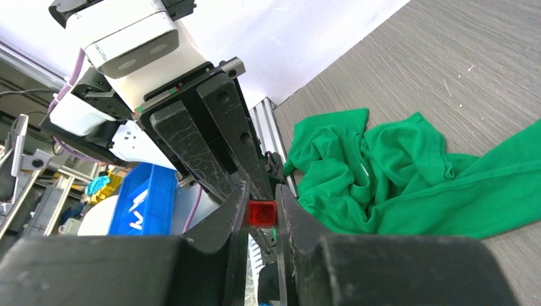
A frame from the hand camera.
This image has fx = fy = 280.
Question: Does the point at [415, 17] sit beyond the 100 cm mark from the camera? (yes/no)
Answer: No.

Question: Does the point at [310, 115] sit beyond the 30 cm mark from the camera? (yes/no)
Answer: Yes.

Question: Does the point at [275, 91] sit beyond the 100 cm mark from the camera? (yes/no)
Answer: No.

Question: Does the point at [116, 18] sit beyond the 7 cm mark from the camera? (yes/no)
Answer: Yes.

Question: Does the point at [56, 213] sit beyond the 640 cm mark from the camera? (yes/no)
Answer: No.

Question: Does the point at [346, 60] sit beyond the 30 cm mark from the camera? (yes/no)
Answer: Yes.

